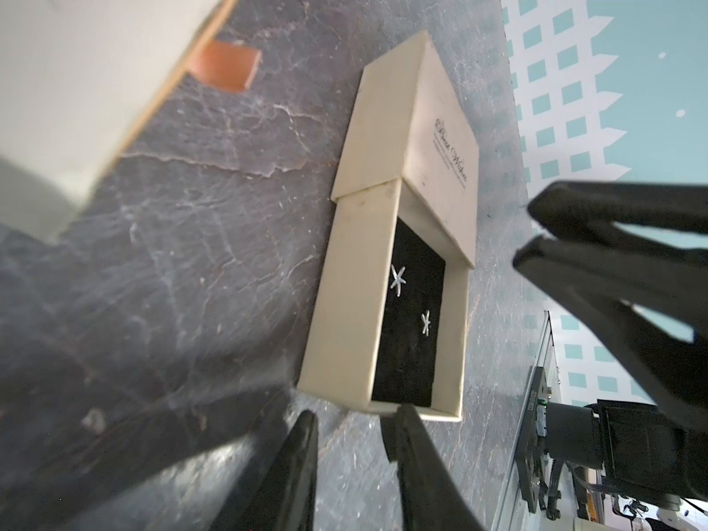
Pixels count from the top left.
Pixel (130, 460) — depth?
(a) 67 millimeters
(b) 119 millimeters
(a) 67 millimeters
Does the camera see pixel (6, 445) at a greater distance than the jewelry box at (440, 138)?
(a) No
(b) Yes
(a) No
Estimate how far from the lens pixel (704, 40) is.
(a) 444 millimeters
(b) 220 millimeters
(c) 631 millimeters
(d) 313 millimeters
(a) 444 millimeters
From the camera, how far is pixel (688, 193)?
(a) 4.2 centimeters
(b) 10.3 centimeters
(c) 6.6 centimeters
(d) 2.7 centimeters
(c) 6.6 centimeters
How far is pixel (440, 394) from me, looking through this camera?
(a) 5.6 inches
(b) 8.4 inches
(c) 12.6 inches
(a) 5.6 inches
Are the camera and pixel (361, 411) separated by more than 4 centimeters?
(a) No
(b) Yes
(b) Yes
